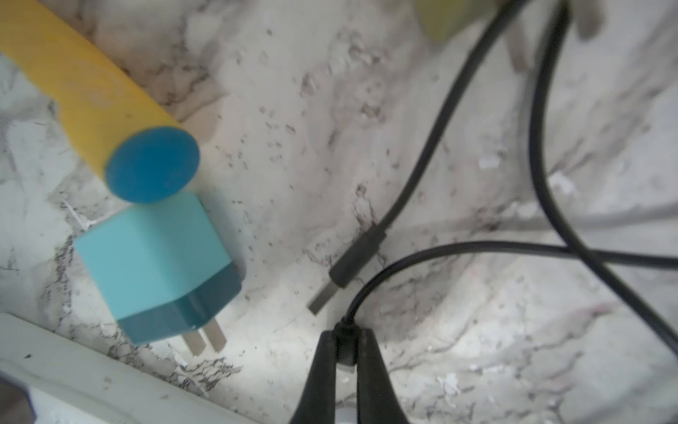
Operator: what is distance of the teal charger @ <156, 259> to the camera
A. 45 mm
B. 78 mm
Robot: B
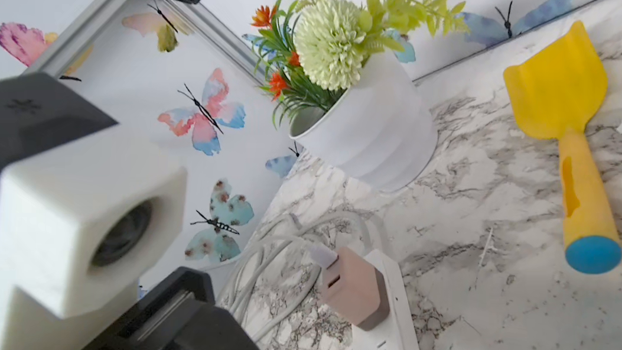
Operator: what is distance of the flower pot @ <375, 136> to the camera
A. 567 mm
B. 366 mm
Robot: B
